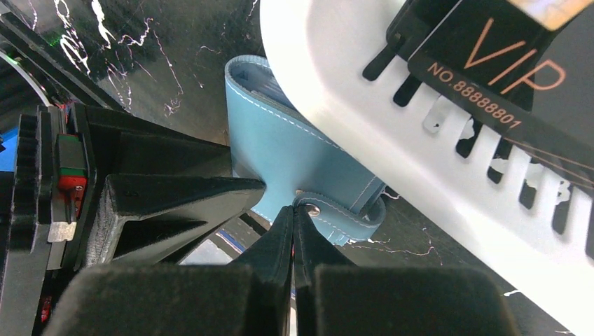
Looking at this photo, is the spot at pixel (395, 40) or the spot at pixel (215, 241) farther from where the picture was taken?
Given the spot at pixel (395, 40) and the spot at pixel (215, 241), the farther one from the lens is the spot at pixel (215, 241).
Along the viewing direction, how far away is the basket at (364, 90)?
The image puts the basket at (364, 90) at a depth of 7.0 cm.
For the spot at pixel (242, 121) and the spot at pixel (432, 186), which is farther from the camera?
Of the two, the spot at pixel (242, 121) and the spot at pixel (432, 186), the farther is the spot at pixel (242, 121).
